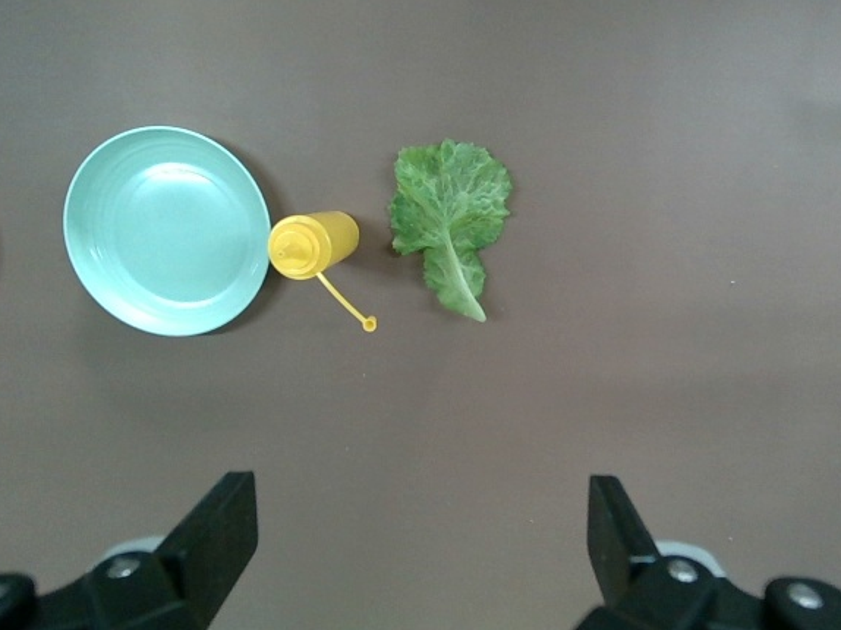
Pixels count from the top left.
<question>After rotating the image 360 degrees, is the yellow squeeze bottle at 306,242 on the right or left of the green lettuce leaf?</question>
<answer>left</answer>
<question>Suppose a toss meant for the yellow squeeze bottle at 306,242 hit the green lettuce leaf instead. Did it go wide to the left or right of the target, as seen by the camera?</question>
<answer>right</answer>
